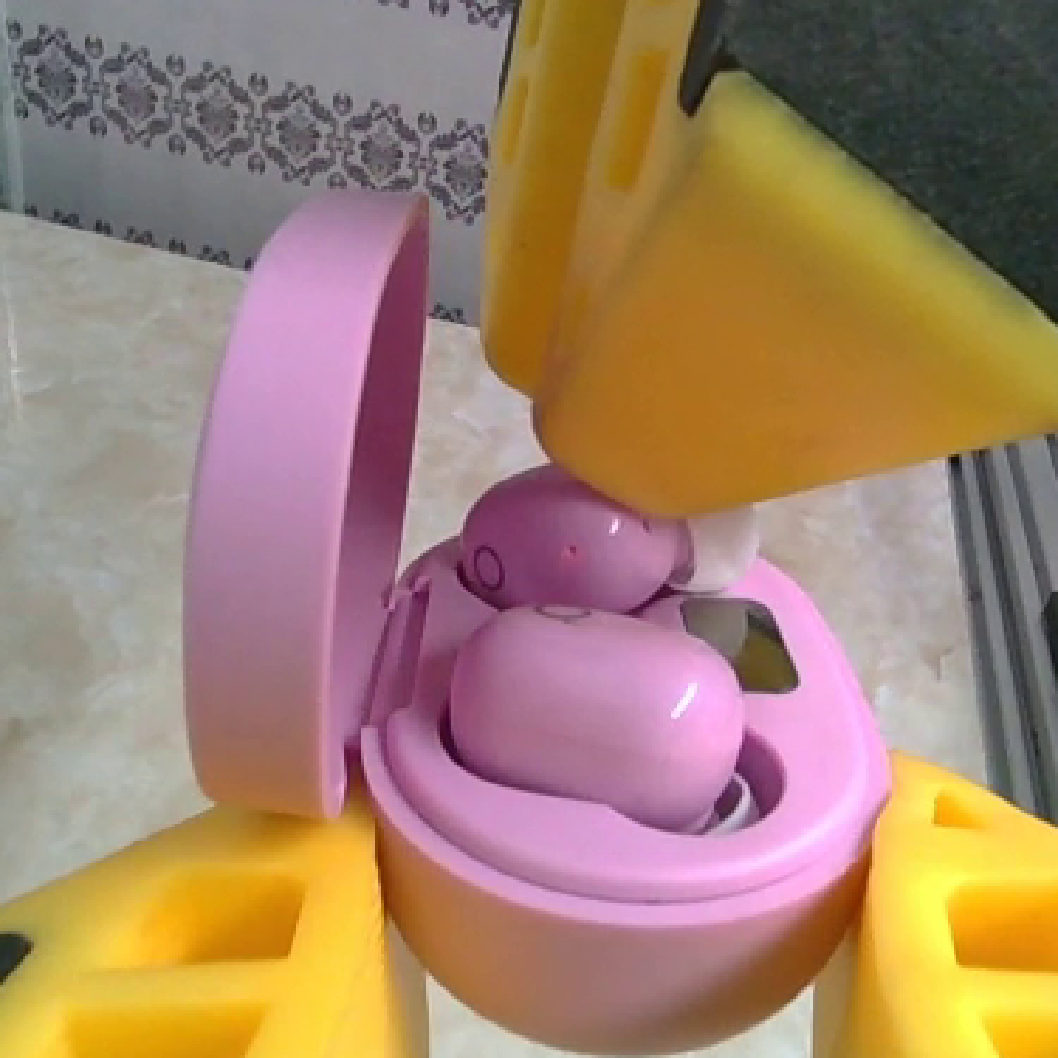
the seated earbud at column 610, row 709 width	0.6 in
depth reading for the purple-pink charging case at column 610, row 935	2.8 in
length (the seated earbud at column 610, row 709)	0.9 in
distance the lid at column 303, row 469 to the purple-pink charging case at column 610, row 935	1.4 in
